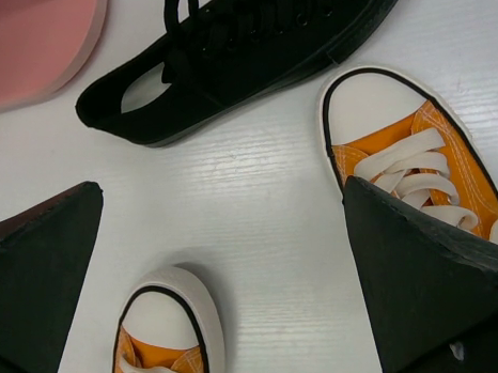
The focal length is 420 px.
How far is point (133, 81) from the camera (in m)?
0.323
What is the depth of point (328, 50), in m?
0.284
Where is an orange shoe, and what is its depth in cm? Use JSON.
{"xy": [168, 342], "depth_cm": 28.5}
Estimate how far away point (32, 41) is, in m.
0.364
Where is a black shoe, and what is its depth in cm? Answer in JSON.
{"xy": [304, 9], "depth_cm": 27.2}
